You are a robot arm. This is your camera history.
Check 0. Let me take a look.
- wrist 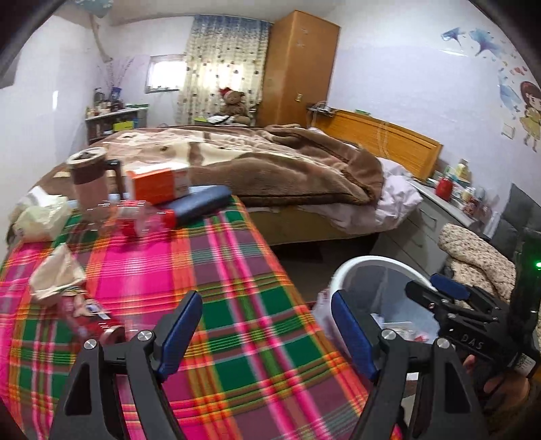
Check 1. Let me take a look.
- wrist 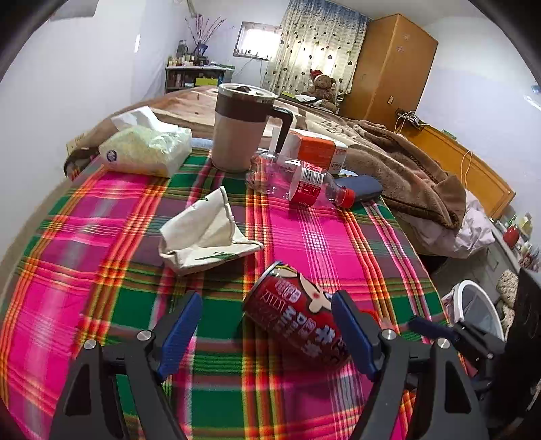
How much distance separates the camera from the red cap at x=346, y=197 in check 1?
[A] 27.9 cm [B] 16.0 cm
[A] 27.9 cm

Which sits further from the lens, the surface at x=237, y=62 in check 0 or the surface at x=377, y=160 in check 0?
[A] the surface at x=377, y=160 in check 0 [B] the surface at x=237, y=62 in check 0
[B] the surface at x=237, y=62 in check 0

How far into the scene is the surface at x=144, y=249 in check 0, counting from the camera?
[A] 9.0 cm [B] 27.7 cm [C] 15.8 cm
[B] 27.7 cm

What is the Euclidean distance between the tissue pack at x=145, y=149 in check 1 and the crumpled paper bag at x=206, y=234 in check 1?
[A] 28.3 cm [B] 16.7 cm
[B] 16.7 cm

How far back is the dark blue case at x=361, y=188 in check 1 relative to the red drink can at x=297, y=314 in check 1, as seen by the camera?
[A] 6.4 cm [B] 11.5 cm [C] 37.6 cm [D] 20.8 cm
[D] 20.8 cm

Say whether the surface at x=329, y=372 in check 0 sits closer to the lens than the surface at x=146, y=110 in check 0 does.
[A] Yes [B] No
[A] Yes

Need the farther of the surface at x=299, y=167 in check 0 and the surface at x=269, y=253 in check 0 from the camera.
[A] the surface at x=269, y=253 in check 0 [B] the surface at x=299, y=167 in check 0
[B] the surface at x=299, y=167 in check 0

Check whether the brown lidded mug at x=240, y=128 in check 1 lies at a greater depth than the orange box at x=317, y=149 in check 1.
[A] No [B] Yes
[A] No

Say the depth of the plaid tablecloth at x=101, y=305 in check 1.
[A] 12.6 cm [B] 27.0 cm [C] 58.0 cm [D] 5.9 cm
[A] 12.6 cm

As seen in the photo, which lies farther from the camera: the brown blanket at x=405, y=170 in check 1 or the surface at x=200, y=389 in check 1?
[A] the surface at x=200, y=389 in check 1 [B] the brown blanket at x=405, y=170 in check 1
[B] the brown blanket at x=405, y=170 in check 1

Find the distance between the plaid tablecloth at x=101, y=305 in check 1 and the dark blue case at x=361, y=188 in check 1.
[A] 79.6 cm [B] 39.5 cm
[B] 39.5 cm

